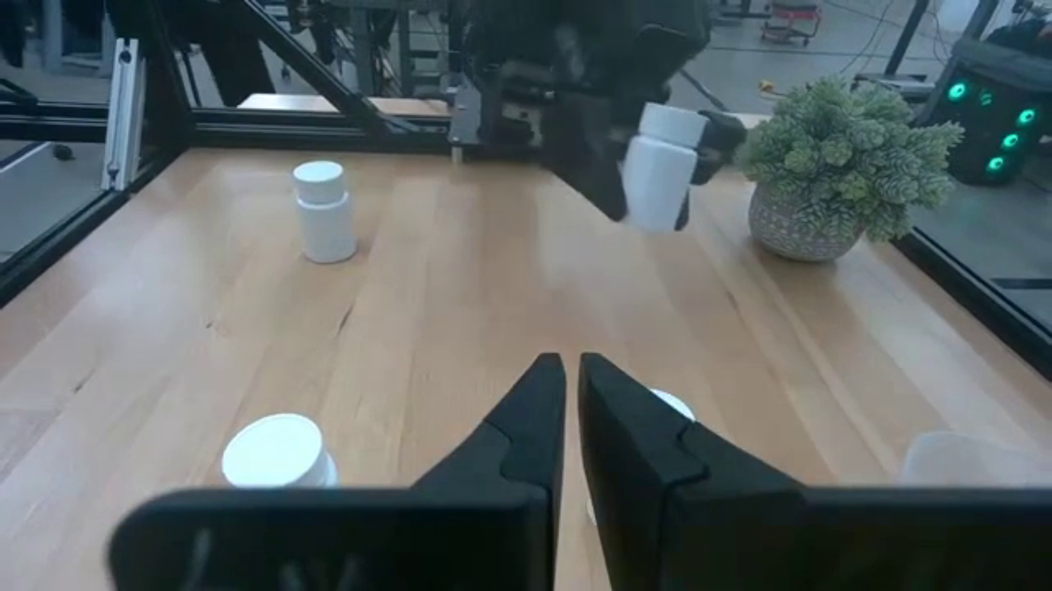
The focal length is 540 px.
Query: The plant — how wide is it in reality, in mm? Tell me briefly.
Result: Around 132 millimetres, I'd say.
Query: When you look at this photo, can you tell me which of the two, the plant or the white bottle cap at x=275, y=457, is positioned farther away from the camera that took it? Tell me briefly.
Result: The plant, I'd say.
